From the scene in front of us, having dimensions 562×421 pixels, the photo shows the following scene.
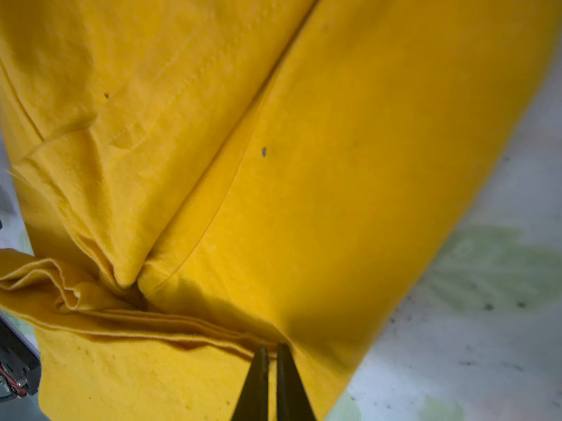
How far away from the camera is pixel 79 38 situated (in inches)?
3.64

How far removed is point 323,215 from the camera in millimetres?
83

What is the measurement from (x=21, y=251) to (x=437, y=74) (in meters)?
0.30

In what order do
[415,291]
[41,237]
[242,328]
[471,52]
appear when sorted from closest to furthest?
1. [471,52]
2. [415,291]
3. [242,328]
4. [41,237]

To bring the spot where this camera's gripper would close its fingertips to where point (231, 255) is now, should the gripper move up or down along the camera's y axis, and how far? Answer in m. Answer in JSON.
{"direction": "up", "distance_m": 0.037}

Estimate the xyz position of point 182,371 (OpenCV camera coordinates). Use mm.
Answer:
(-56, 85, 127)

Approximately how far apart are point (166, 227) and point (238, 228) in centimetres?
3.6

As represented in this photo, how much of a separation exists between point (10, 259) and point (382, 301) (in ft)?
0.67

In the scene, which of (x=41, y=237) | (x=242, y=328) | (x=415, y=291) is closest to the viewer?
(x=415, y=291)

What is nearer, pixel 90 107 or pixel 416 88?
pixel 416 88

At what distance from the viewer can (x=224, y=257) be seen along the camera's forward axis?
0.331 feet

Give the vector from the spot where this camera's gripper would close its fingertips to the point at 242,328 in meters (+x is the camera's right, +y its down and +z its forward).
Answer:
(-0.013, -0.003, 0.017)

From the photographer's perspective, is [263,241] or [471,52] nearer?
[471,52]

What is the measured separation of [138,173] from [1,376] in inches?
17.54

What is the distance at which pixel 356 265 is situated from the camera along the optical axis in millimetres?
84

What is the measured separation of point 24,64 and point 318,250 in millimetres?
134

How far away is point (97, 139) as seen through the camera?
95 mm

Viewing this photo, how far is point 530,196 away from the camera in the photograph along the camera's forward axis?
66 mm

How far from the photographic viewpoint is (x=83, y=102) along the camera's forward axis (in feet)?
0.32

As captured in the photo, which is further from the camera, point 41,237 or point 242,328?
point 41,237

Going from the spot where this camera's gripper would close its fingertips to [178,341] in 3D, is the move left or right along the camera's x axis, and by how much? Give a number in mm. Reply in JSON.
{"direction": "left", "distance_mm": 47}

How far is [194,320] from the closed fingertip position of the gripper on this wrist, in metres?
0.04

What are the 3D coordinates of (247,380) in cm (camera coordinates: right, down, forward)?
(-1.1, 5.0, 7.1)

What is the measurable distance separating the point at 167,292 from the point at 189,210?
0.05 m

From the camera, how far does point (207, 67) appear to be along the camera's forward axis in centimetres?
7.3

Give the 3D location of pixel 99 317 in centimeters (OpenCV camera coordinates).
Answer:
(-9.6, 5.3, 11.8)

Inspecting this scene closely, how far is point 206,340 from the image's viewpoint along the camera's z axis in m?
0.11
